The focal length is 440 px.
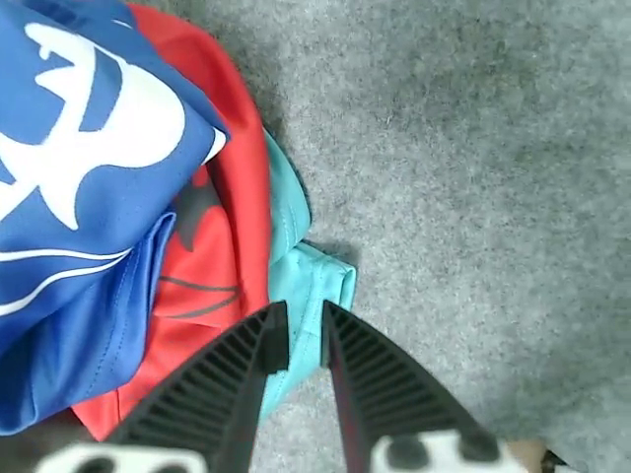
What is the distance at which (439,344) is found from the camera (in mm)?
242

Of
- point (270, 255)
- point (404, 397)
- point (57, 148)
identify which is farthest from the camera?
point (270, 255)

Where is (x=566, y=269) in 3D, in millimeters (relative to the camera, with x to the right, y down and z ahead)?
(128, 16, 227)

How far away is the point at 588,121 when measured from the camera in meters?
0.213

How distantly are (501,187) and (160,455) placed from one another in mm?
201

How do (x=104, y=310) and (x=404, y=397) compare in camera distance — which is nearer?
(x=404, y=397)

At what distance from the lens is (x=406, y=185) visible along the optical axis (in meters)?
0.228

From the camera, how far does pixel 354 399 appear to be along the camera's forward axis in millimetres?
91

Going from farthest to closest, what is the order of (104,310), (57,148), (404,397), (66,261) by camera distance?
(104,310)
(66,261)
(57,148)
(404,397)

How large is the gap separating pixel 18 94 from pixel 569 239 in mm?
238

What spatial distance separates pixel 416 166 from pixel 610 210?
9.7 cm

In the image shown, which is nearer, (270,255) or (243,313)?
(243,313)

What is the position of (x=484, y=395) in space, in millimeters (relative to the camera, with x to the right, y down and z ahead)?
(94, 87, 245)

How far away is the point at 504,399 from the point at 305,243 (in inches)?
5.44

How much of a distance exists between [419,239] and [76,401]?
0.179 meters

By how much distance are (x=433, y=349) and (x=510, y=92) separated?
0.450ft

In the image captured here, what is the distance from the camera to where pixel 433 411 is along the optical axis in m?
0.085

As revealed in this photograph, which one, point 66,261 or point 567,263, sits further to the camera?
point 567,263

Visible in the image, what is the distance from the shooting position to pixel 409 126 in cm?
22.3

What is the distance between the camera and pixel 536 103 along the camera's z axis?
0.214 m

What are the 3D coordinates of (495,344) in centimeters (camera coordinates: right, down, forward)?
(9.7, 5.7, 23.9)

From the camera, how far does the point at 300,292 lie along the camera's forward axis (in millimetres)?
236

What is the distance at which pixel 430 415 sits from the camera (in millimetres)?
84
